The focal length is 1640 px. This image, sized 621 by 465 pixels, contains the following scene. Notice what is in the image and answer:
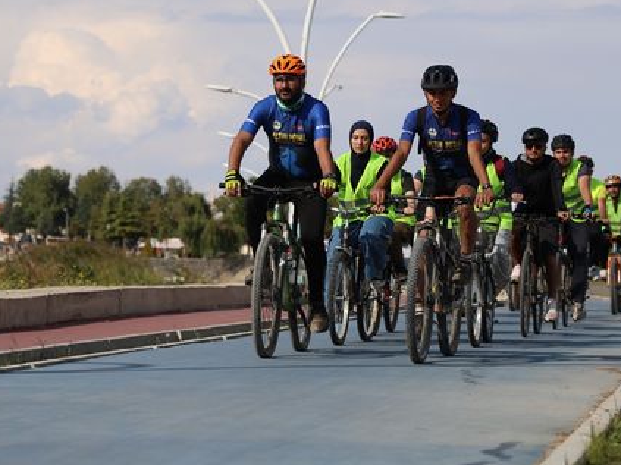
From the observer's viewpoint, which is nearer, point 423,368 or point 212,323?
point 423,368

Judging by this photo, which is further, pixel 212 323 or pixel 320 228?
pixel 212 323

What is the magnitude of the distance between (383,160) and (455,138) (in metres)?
2.56

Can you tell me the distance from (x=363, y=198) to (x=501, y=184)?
266 cm

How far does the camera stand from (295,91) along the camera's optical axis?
1206 cm

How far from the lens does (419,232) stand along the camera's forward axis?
39.9 feet

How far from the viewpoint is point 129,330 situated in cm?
1630

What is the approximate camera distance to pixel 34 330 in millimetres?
16052

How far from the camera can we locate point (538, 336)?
16.6 m

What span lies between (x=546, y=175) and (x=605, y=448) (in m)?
10.1

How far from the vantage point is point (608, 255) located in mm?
23352

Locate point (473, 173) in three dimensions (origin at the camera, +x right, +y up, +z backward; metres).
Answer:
(1.28, 0.46, -12.93)

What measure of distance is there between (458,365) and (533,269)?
17.0ft

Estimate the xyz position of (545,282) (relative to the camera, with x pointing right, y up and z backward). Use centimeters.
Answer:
(250, -53, -1747)

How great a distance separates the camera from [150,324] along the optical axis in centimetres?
1755

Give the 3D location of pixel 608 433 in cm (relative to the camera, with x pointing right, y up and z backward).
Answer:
(141, -95, -780)

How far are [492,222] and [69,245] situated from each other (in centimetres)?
1184

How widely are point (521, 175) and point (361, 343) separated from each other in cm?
364

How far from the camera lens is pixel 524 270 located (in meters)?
16.5

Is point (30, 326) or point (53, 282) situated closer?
point (30, 326)

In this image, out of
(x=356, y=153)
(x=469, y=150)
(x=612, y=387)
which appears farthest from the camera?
(x=356, y=153)

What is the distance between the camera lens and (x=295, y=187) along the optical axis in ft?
39.6

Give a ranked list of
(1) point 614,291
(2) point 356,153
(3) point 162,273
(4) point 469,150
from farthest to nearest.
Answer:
(3) point 162,273
(1) point 614,291
(2) point 356,153
(4) point 469,150
